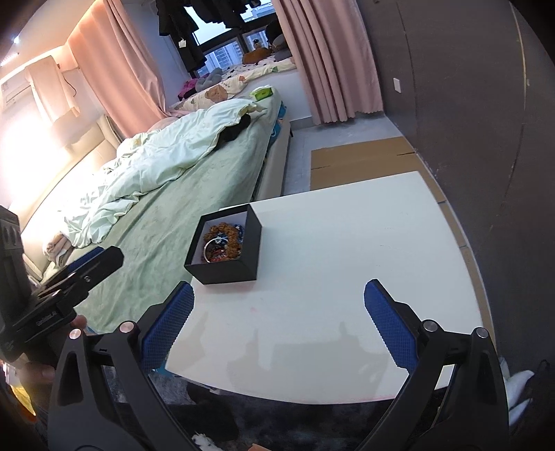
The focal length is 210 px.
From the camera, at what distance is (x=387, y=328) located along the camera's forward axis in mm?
79

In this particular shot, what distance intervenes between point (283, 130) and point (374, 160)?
618 millimetres

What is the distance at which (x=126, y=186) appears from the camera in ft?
2.568

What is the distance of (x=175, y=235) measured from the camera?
1.604 feet

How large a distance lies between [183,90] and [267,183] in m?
2.195

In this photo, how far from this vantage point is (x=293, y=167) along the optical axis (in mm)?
1381

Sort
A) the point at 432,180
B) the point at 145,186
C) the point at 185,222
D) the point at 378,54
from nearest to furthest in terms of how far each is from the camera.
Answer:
the point at 185,222 < the point at 145,186 < the point at 432,180 < the point at 378,54

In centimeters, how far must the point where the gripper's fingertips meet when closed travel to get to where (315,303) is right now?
16.0

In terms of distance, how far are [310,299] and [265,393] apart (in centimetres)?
13.9

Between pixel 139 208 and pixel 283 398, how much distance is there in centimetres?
82.3

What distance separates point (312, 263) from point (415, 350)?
0.839 feet

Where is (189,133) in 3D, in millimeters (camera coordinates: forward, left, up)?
(1150, 540, 544)

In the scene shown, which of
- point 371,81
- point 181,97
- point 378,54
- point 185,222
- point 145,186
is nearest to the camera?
point 185,222

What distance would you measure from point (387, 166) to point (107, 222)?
1472 millimetres

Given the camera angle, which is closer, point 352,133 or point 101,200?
point 101,200

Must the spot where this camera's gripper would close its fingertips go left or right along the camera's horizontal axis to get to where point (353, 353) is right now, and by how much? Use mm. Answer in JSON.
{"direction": "right", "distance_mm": 85}

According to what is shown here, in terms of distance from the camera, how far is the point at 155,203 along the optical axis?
68.7 centimetres

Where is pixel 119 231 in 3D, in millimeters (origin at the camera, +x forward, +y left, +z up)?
(673, 624, -34)

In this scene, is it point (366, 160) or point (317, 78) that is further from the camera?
point (317, 78)

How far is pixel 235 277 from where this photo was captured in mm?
322

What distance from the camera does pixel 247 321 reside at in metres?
0.279

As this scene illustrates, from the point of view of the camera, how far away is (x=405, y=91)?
2.982 ft

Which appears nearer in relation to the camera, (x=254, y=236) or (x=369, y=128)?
(x=254, y=236)

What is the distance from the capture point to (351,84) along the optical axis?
1323 millimetres

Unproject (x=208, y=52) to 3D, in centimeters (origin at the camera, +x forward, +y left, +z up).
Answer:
(199.9, 90.1, 218.8)

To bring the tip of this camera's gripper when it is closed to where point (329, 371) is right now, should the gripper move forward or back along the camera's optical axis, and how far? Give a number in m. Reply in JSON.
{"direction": "forward", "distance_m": 0.066}

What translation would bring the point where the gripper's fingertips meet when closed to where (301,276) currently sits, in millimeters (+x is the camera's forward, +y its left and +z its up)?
(173, -32, -42)
